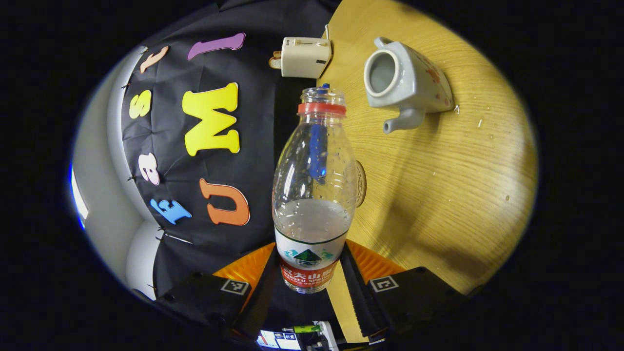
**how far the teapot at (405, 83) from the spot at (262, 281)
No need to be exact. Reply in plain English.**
The straight-line distance between the teapot at (405, 83) and the spot at (262, 281) is 7 in.

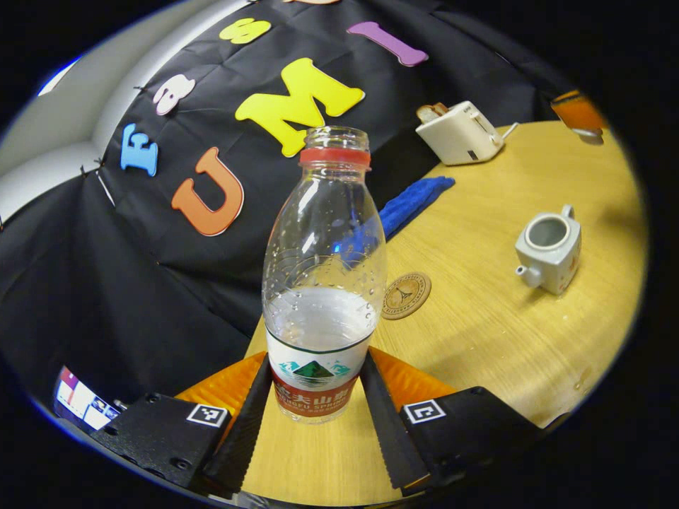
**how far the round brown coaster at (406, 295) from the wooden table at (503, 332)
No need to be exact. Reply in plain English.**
The straight-line distance between the round brown coaster at (406, 295) and the wooden table at (503, 332) is 7 in.

